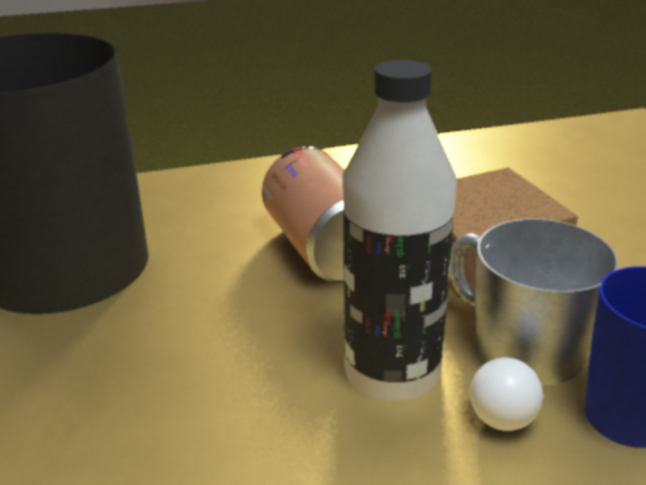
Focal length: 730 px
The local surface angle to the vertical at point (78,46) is 0°.
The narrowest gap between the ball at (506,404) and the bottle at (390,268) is 1 inch.
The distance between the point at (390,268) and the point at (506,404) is 4 inches.
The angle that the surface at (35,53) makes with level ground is 90°.
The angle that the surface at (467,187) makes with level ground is 0°.
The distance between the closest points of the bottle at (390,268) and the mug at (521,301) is 1 inch.
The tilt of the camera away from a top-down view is 58°.
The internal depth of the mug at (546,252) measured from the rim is 3 inches.
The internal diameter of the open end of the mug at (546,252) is 3 inches.
